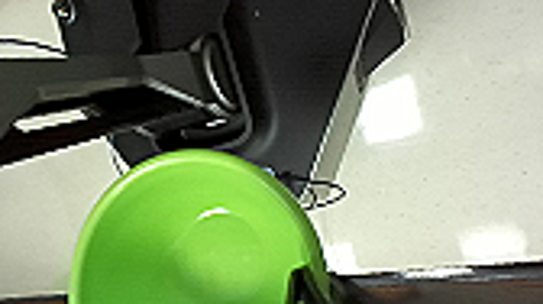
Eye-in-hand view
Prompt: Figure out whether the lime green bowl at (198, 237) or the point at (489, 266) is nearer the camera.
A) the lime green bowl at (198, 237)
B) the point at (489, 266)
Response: A

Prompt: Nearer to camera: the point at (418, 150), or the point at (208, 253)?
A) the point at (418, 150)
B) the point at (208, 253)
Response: B

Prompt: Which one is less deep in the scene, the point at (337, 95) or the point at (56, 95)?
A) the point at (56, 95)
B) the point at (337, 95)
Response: A

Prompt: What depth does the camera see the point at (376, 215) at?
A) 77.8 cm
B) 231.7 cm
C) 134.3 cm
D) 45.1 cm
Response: A

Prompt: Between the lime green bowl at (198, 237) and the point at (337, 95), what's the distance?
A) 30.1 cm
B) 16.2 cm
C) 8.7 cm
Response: A

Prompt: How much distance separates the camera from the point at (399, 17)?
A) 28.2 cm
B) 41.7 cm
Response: B

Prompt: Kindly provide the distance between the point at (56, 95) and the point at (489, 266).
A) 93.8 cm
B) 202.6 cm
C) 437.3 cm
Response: A

